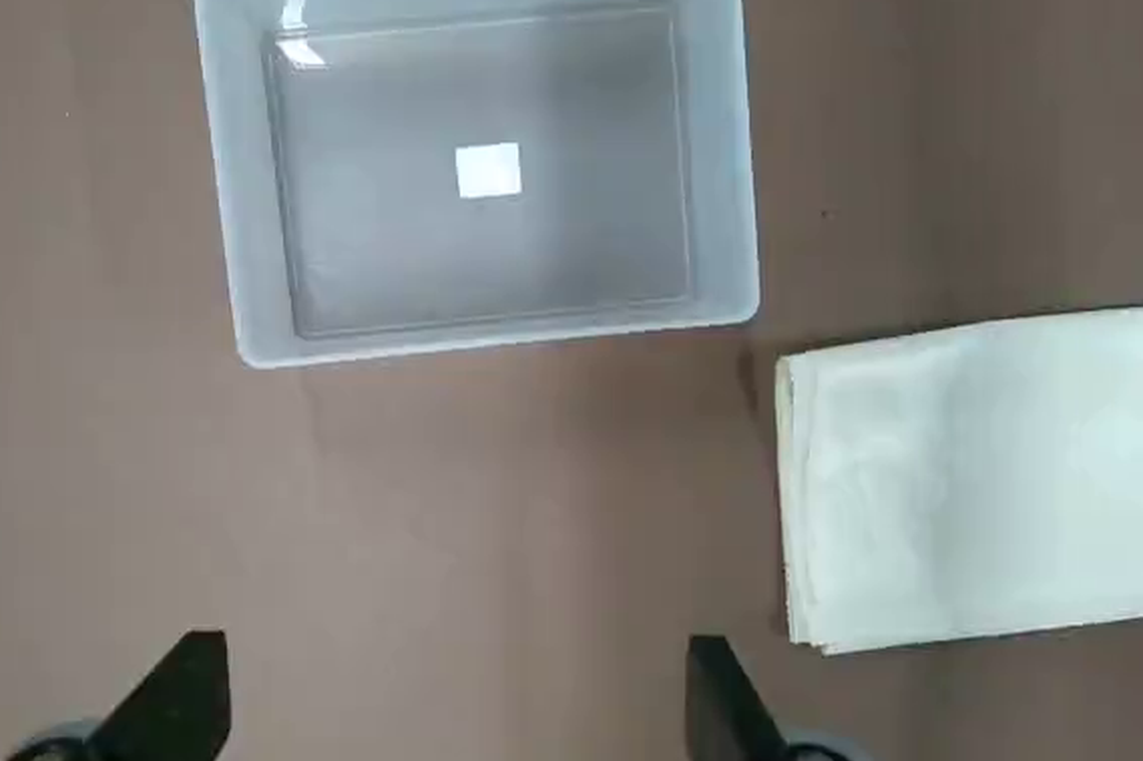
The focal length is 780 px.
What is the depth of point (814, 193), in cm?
57.7
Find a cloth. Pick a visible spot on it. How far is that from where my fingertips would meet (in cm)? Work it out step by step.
Where the fingertips would meet: at (462, 647), depth ≈ 15.6 cm
Cloth: at (963, 464), depth ≈ 58.7 cm
Forward = object depth - fingertip depth = 58.7 - 15.6 = 43.1 cm
Right of the fingertips ≈ 35.7 cm
Down from the fingertips ≈ 0.3 cm
Straight-line distance = sqrt(forward^2 + right^2 + down^2) = sqrt(43.1^2 + 35.7^2 + 0.3^2) = 56.0 cm
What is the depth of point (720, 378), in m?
0.590
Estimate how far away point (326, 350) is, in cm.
52.4
